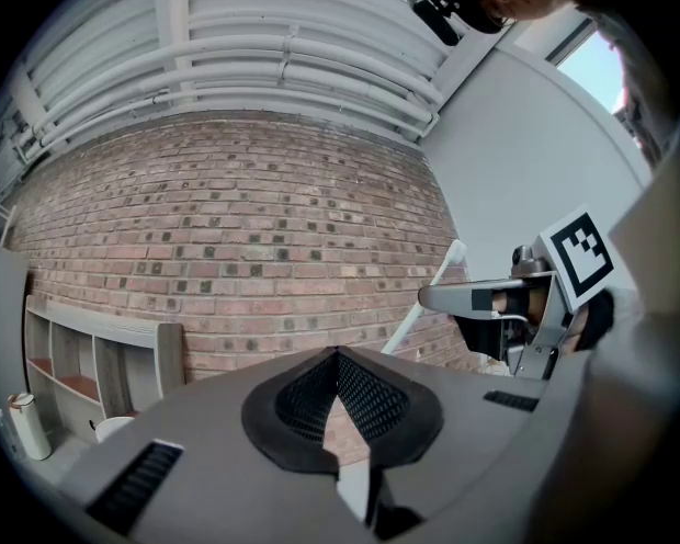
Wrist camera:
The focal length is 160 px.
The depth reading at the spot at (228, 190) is 534 mm.
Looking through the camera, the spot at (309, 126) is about 793 mm away.
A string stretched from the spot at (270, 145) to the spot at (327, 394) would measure 966 mm.
